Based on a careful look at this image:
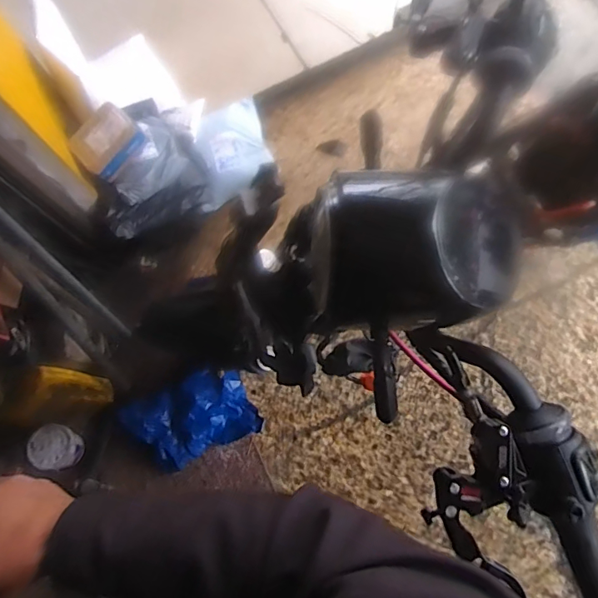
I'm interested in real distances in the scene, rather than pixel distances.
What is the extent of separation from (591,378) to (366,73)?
121.3 centimetres

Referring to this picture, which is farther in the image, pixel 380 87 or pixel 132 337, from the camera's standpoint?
pixel 380 87

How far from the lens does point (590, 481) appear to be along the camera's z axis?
1.352ft

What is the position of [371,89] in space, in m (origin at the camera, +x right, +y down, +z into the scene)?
(0.255, -0.732, 1.695)

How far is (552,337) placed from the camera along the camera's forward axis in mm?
1429

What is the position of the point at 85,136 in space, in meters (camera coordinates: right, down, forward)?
(-0.585, -0.446, 1.328)

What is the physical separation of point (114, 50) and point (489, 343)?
1.541m

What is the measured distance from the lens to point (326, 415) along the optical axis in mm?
1416

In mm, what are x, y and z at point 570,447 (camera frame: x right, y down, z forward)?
(229, 125, 409)

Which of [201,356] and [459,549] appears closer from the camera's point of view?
[459,549]

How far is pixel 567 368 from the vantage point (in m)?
1.422

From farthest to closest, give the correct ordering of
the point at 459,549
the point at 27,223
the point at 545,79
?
the point at 545,79
the point at 27,223
the point at 459,549

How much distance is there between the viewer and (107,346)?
1499mm

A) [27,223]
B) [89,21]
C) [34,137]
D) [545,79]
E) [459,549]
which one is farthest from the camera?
[545,79]

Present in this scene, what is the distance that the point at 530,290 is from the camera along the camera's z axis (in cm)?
145.6

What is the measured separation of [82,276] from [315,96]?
99.2 centimetres

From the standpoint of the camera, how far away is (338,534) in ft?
1.033

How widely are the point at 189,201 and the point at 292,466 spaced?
831 millimetres

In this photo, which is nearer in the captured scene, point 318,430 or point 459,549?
point 459,549

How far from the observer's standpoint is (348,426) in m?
1.405

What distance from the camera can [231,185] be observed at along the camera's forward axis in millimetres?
1524

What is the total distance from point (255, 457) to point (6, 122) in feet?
3.462

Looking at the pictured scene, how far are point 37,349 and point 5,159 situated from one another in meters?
0.514
